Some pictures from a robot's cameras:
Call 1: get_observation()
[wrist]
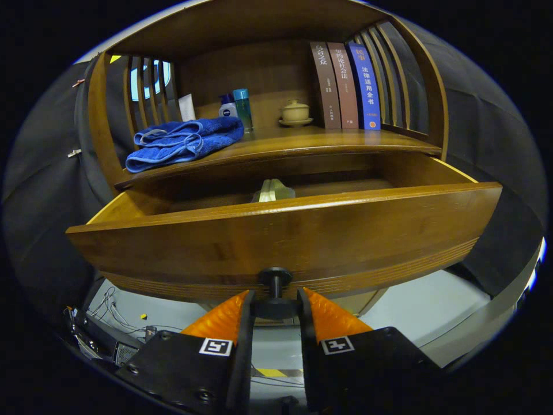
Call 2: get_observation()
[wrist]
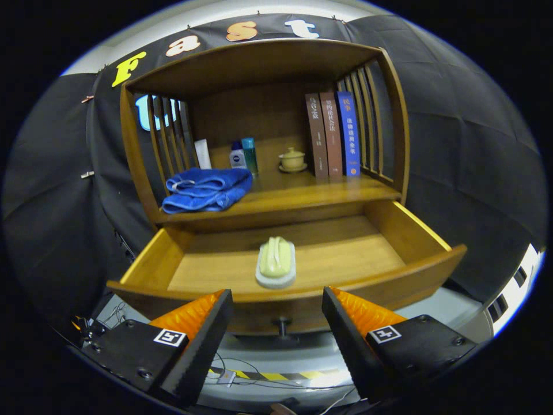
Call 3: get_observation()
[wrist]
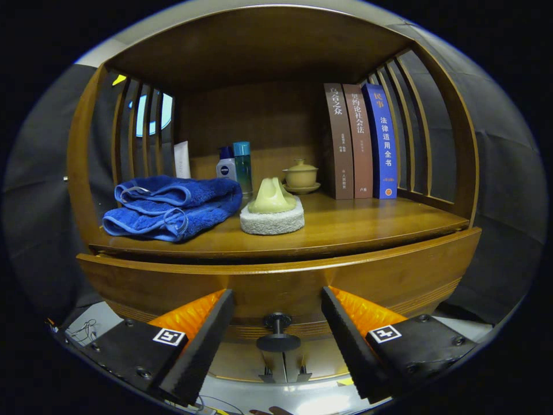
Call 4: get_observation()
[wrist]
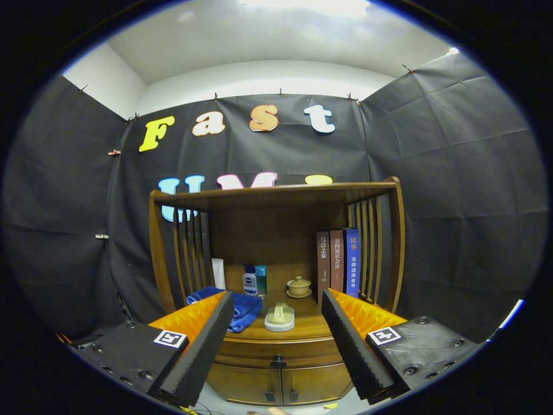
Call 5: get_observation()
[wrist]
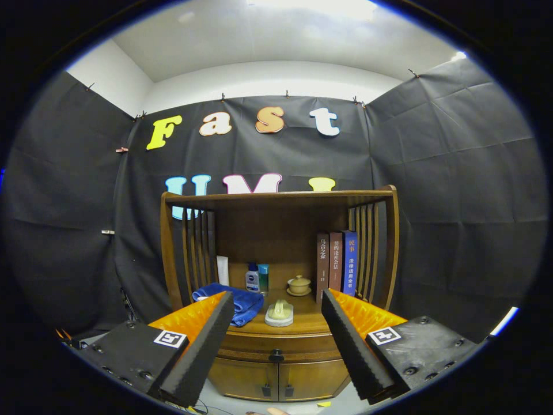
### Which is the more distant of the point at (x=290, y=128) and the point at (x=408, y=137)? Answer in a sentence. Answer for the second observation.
The point at (x=290, y=128) is deeper.

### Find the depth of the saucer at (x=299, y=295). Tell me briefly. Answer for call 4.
Looks like 0.561 metres.

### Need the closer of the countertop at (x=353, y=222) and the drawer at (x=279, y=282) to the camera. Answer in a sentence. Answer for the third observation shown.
Pretty sure it's the drawer.

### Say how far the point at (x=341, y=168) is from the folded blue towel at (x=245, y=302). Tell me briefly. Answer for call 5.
roughly 1.058 metres

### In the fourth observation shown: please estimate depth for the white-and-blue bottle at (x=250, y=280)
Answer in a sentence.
Its depth is about 0.612 metres.

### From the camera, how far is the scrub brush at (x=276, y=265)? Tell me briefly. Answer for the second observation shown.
0.313 metres or so.

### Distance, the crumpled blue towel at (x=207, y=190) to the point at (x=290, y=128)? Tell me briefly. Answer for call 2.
Looks like 0.388 metres.

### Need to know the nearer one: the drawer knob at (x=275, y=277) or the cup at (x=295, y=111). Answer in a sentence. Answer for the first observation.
The drawer knob sits closer.

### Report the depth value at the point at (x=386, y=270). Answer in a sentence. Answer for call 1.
It's 0.139 metres away.

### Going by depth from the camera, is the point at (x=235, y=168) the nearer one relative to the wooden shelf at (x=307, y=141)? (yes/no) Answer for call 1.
no

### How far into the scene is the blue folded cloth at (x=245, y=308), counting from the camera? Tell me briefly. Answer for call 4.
0.416 metres or so.

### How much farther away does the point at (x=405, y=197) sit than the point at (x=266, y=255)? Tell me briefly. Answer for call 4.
Around 0.207 metres, I think.

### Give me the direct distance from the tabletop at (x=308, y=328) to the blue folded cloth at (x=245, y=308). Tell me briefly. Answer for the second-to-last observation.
Straight line: 0.171 metres.

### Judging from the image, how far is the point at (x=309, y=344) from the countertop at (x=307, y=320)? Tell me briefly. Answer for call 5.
Estimated: 0.090 metres.

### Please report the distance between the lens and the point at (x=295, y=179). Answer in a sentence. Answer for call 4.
It's roughly 1.111 metres from the lens.

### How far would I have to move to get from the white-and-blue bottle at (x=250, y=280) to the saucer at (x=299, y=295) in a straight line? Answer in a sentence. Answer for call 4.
I'd say 0.183 metres.

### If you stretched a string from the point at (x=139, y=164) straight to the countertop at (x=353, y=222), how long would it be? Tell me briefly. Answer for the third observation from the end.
About 0.397 metres.

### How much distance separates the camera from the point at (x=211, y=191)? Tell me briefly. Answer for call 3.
Close to 0.244 metres.

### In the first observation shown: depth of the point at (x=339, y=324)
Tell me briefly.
Around 0.078 metres.

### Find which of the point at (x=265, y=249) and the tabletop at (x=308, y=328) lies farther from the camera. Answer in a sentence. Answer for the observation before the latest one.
The point at (x=265, y=249) is deeper.

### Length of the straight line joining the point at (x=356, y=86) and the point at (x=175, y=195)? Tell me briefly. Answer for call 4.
Looks like 2.014 metres.

